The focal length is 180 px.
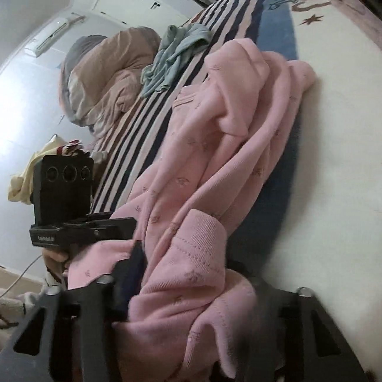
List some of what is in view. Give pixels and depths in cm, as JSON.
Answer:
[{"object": "light blue garment", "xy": [175, 58], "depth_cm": 37.0}, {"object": "brown duvet", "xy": [105, 88], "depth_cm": 62.4}]

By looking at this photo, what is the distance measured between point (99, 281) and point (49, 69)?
307.2 centimetres

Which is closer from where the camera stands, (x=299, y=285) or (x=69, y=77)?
(x=299, y=285)

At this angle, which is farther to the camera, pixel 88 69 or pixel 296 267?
pixel 88 69

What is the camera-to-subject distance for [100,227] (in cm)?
12.9

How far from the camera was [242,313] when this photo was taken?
0.059m

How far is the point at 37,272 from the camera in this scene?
150.3cm

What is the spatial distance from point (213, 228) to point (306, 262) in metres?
0.053

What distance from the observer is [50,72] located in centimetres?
158.2

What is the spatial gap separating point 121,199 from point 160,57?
0.415 m

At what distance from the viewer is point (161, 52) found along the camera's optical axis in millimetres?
403

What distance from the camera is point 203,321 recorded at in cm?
6.0

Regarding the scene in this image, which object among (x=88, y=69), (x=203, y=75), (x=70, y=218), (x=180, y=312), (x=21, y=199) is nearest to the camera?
(x=180, y=312)

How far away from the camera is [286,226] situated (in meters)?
0.091

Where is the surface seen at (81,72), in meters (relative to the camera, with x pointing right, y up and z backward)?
(-0.454, 0.520, -0.545)

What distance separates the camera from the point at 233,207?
9.4 centimetres

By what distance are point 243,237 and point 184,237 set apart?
0.049 m

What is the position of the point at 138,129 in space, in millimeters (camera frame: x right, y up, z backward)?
(-116, 138, -380)
